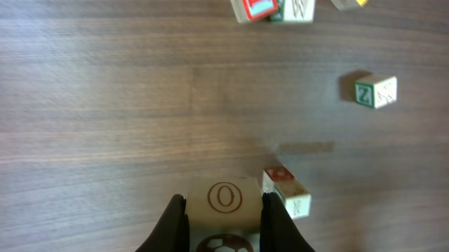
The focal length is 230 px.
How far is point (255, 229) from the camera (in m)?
0.082
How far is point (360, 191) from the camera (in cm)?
34.4
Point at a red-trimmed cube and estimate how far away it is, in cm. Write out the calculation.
Location: (279, 173)
Edges: (262, 180), (294, 177)
Apparent size = √((294 - 262)² + (180 - 177)²) = 32 px
Actual size ≈ 4.0 cm
Distance = focal length · actual size / apparent size = 230 · 4.0 / 32 = 28.8 cm
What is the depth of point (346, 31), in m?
0.254
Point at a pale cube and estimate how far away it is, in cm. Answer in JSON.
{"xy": [224, 199], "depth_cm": 8.6}
